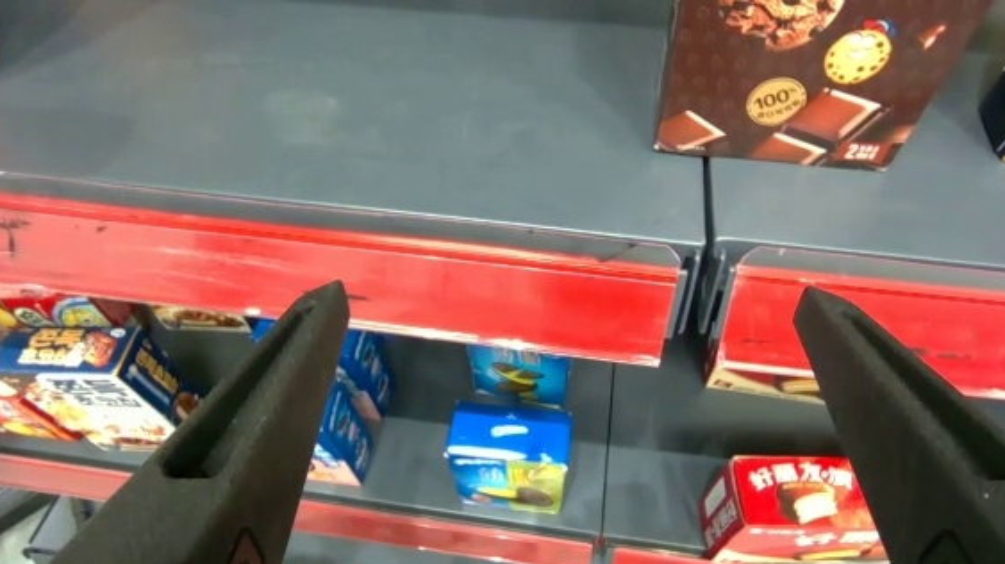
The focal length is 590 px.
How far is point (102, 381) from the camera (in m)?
0.485
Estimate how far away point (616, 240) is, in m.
0.210
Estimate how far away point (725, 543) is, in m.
0.494
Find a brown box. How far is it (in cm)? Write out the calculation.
Pixel: (805, 72)
Opposite edges: (661, 84), (943, 84)
Apparent span = 943 - 661 = 282 px
Real span ~ 9.3 cm
Distance = focal length * real span / apparent span = 590 * 9.3 / 282 = 19.5 cm
